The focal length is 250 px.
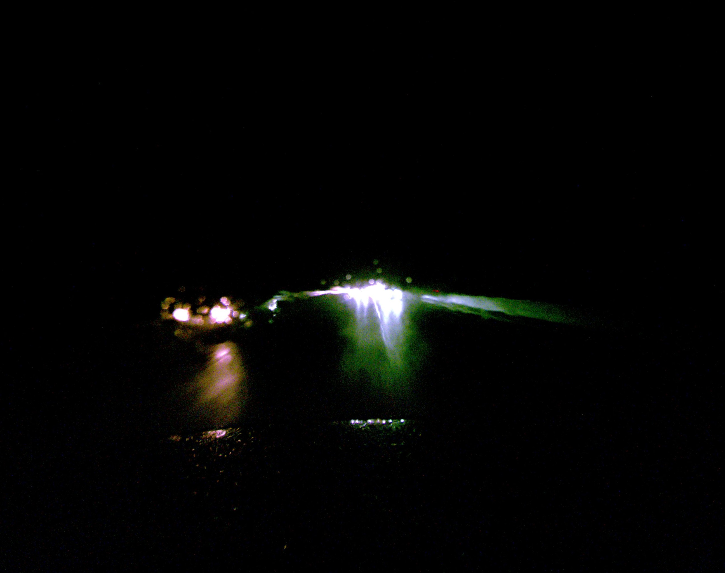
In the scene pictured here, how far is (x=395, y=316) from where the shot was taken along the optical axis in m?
13.5

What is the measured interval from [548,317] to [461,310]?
7.25 m

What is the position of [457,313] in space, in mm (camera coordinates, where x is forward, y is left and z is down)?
(13852, -5104, 1334)

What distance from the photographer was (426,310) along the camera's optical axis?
1671 centimetres

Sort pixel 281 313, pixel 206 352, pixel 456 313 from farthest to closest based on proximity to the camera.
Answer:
pixel 281 313
pixel 456 313
pixel 206 352

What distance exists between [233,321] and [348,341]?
4.12 meters

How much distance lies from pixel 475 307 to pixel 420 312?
3.07 m

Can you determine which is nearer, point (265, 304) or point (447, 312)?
point (265, 304)

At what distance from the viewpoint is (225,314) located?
28.4 ft

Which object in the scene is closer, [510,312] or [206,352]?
[206,352]

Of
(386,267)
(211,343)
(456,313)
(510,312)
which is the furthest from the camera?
(456,313)

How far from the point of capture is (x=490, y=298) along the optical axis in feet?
42.5

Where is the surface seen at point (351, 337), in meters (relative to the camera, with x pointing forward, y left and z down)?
(8.41, 0.41, 1.59)

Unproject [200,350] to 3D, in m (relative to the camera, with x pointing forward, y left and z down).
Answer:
(7.62, 4.88, 1.84)

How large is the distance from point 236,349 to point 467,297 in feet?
40.7

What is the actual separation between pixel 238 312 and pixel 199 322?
128cm

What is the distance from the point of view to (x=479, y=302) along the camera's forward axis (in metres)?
13.1

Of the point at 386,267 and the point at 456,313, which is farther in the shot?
the point at 456,313

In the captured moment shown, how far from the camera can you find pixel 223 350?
759 centimetres

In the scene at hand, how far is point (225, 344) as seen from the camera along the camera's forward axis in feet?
27.0

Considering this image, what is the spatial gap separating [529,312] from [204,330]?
1098cm

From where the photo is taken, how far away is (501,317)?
10733 millimetres

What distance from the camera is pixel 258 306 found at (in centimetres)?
1068
